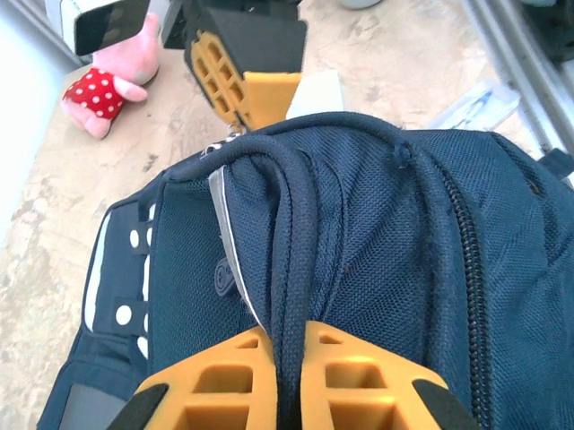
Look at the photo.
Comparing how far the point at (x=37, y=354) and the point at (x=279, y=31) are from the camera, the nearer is the point at (x=279, y=31).
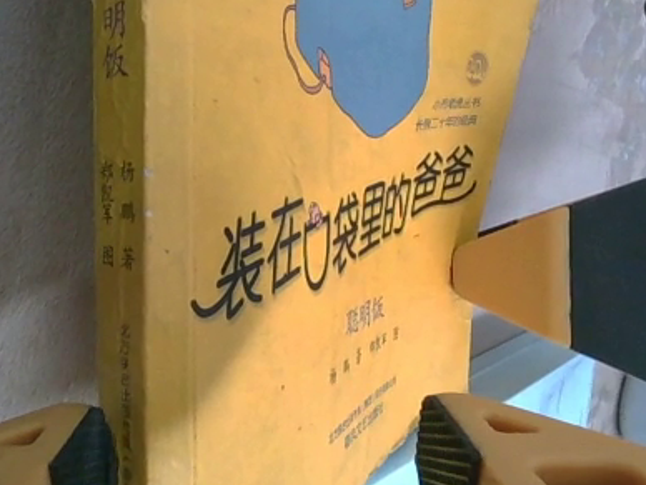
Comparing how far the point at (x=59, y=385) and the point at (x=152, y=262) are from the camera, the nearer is the point at (x=152, y=262).
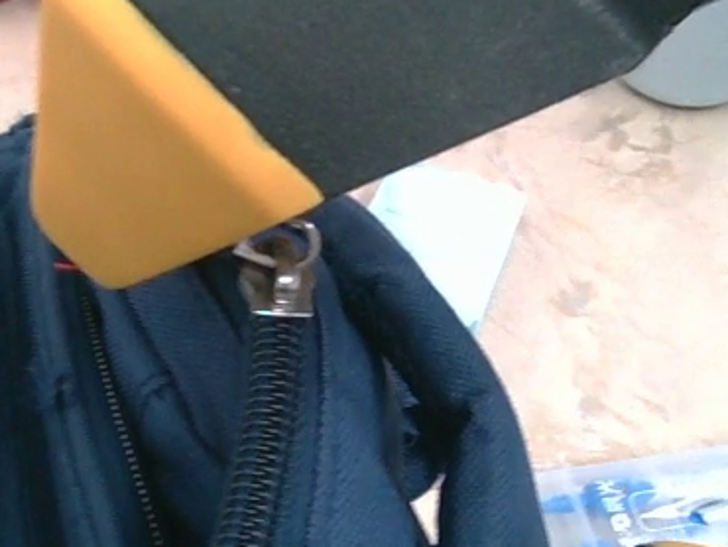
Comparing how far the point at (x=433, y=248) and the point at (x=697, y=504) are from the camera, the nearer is the point at (x=697, y=504).
